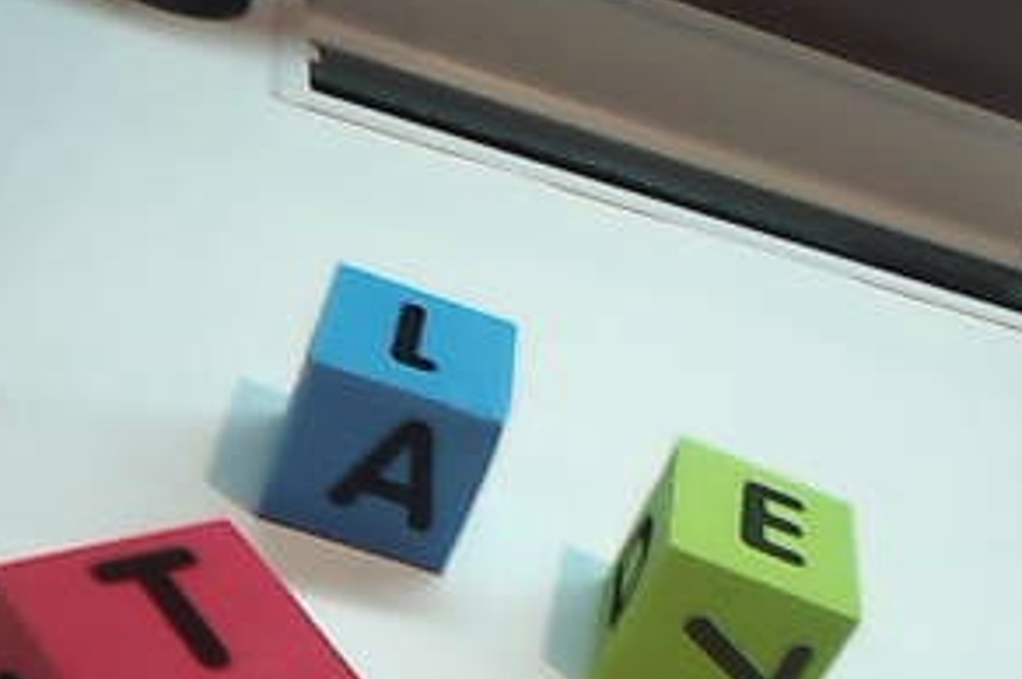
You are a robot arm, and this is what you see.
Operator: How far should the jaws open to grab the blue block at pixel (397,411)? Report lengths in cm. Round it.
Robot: 5 centimeters
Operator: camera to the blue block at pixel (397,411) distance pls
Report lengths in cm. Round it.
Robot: 38 centimeters
